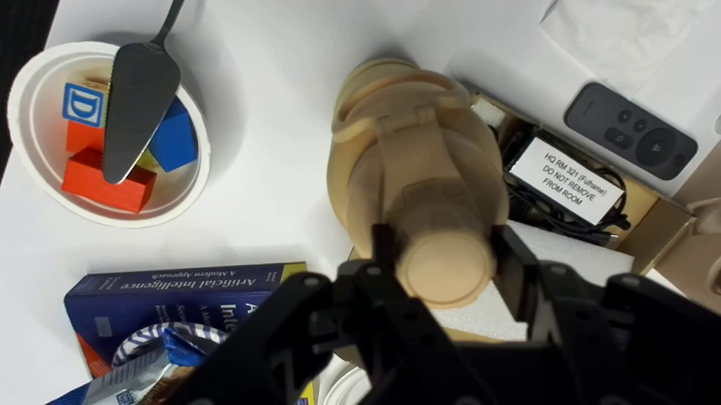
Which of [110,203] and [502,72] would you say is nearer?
[110,203]

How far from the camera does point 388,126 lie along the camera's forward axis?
6.83 inches

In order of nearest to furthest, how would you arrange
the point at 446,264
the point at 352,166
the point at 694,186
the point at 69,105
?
the point at 446,264 < the point at 352,166 < the point at 69,105 < the point at 694,186

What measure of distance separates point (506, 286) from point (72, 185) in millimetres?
344

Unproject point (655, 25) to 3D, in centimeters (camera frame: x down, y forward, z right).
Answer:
(-15.4, 35.6, 25.1)

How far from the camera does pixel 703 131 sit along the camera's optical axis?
40.1 centimetres

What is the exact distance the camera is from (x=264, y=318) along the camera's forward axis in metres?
0.10

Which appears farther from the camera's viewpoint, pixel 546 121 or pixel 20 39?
pixel 20 39

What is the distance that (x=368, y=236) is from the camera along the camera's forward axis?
0.17 metres

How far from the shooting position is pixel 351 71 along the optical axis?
36.9 centimetres

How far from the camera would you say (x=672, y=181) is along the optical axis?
42.2cm

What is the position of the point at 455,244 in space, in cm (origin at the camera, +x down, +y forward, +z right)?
(1.4, 14.4, 3.2)

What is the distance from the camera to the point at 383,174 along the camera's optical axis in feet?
0.55

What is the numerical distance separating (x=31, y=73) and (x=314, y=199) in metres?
0.25

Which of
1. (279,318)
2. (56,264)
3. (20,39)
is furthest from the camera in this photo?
(20,39)

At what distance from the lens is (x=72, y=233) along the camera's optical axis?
433 millimetres

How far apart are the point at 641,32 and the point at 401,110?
309 mm

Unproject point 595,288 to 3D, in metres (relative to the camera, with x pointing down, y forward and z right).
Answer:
(0.026, 0.127, 0.071)

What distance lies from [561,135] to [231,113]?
1.031ft

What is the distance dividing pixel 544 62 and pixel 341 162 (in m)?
0.27

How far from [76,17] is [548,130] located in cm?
41.7

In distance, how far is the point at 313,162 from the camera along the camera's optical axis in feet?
1.33

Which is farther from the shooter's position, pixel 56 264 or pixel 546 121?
pixel 56 264
